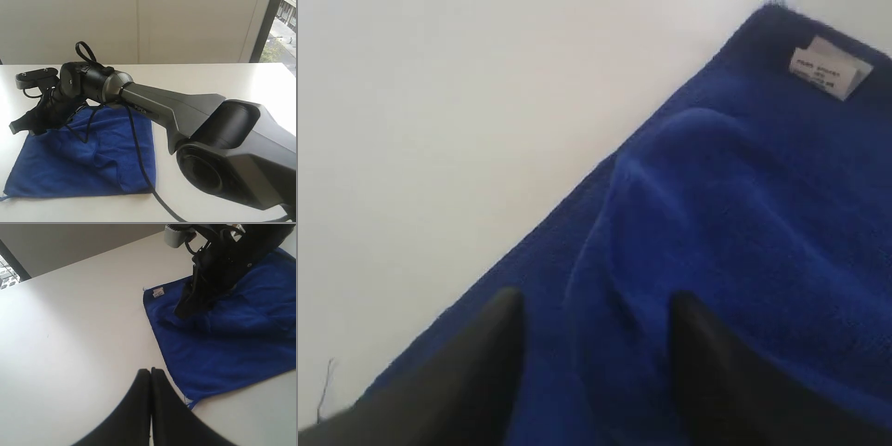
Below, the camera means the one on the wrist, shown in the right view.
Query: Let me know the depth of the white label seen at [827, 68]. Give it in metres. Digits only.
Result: 0.188
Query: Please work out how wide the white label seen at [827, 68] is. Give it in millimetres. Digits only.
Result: 17
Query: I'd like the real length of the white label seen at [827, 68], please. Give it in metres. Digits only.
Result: 0.029
